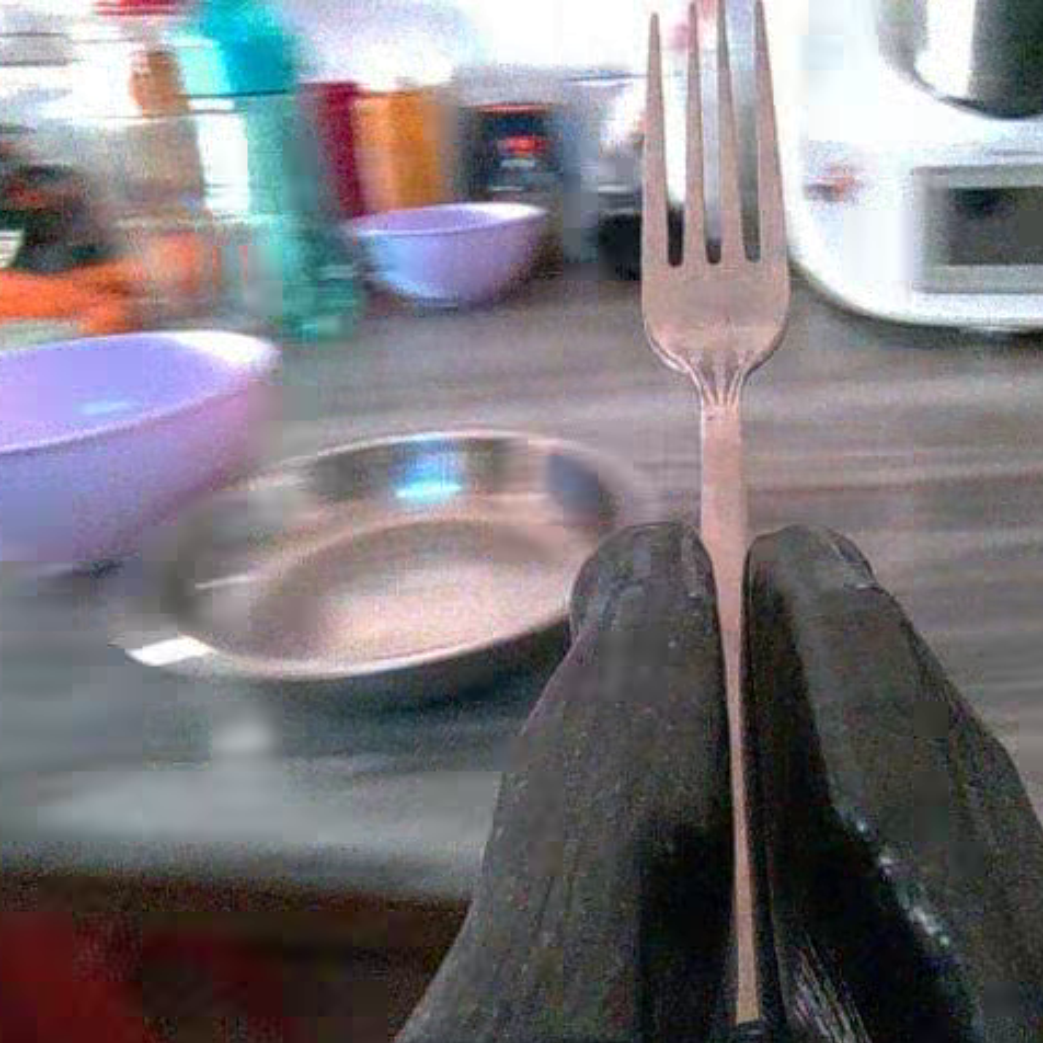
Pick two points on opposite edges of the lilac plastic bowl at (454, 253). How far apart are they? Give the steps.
Real size: about 12.1 cm
Opposite edges: (368, 259), (535, 249)
Size in pixels = sqrt((535 - 368)^2 + (259 - 249)^2) = 167 px
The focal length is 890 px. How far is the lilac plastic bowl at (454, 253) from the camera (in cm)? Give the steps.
Distance = focal length * real size / size in pixels = 890 * 12.1 / 167 = 64.5 cm
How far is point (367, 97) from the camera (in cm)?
69.6
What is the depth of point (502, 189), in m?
0.734
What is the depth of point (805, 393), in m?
0.463
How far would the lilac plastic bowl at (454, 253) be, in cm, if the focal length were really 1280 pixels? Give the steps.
Distance = focal length * real size / size in pixels = 1280 * 12.1 / 167 = 92.7 cm
